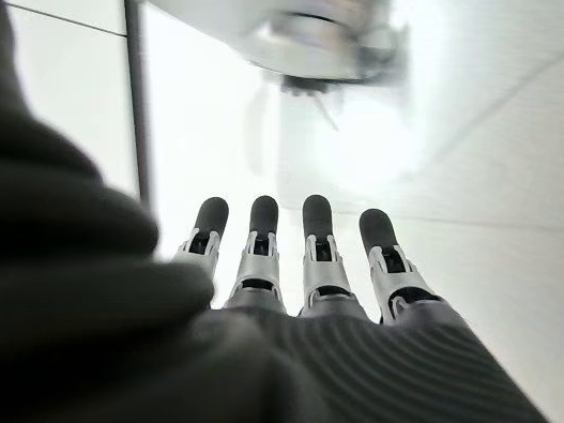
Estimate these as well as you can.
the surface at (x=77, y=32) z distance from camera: 15 inches
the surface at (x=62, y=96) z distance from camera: 15 inches
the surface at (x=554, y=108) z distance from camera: 12 inches
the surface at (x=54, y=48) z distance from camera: 14 inches
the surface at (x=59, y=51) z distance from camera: 14 inches
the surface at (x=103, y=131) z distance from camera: 17 inches
